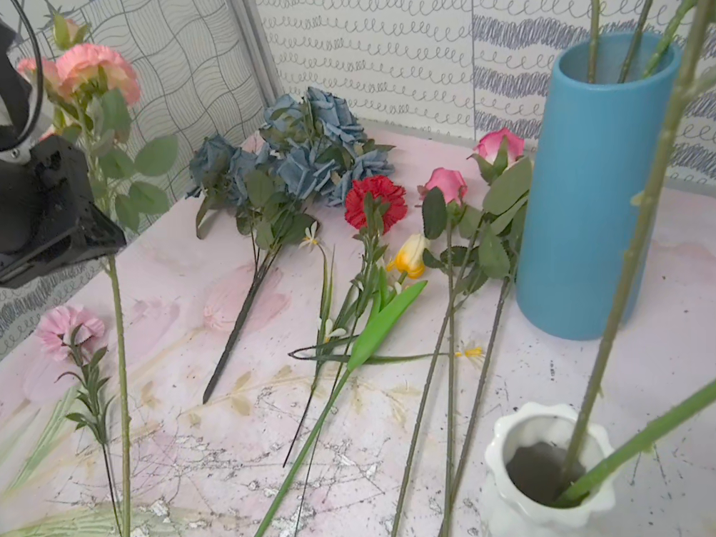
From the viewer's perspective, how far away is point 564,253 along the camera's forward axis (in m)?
0.381

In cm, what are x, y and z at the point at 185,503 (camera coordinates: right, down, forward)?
(-15.7, 19.8, 40.6)

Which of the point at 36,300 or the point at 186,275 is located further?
the point at 36,300

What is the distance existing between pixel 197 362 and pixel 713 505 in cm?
46.0

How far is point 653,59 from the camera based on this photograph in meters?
0.327

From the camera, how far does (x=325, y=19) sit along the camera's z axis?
2.411 ft

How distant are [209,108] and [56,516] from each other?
612 millimetres

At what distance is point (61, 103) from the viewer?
0.372 m

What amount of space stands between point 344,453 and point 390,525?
71 mm

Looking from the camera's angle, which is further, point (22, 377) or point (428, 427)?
point (22, 377)

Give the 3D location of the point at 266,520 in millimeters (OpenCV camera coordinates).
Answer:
(-77, 196, 378)

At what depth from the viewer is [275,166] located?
2.195ft

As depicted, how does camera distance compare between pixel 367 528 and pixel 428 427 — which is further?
pixel 428 427

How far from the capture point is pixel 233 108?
33.55 inches

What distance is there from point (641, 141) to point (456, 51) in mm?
371

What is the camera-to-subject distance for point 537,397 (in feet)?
1.356

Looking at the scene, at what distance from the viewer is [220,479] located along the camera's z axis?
41.4 cm
